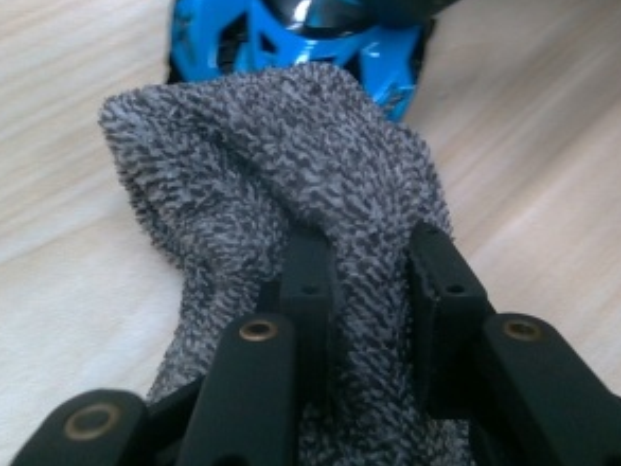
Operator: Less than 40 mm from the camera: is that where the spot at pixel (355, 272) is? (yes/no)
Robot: No
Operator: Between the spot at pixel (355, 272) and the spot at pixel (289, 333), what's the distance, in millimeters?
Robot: ~19 mm
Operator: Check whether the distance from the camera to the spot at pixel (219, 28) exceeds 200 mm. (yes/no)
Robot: No
